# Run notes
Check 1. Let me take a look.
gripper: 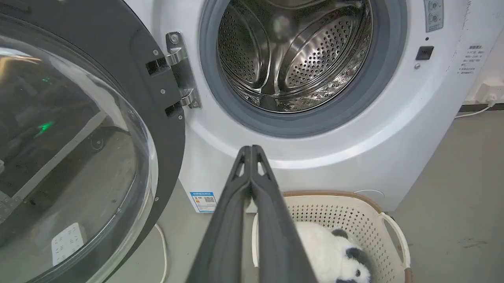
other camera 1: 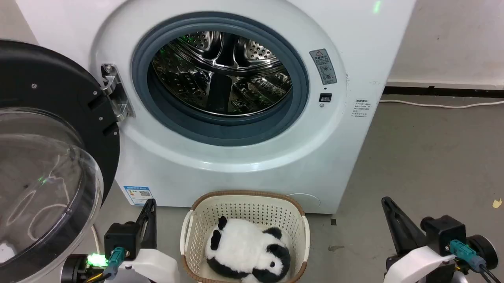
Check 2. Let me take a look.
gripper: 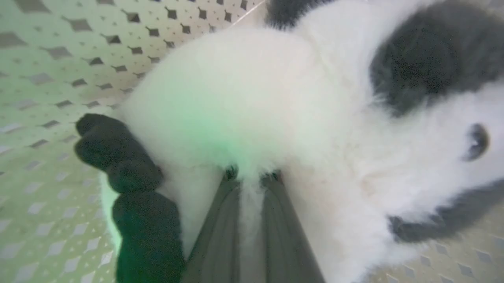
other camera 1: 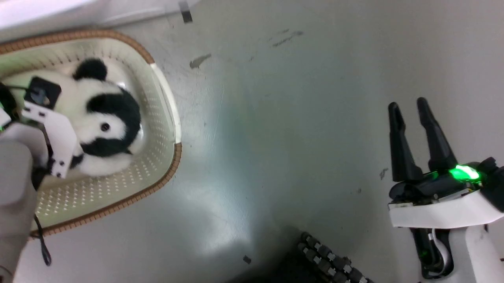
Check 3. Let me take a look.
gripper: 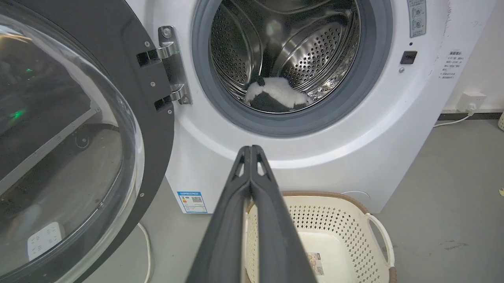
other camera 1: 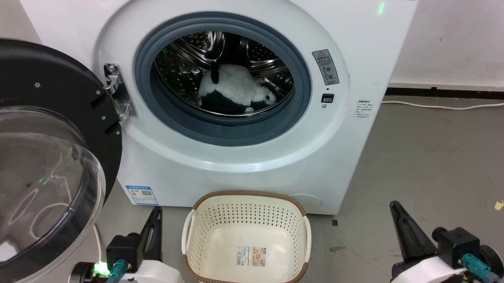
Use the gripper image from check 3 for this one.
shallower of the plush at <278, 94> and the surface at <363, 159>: The surface at <363, 159>.
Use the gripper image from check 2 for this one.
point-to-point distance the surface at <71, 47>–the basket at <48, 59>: 1 centimetre.
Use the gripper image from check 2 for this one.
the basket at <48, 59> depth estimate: 8 centimetres.
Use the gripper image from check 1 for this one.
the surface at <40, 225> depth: 24 centimetres.
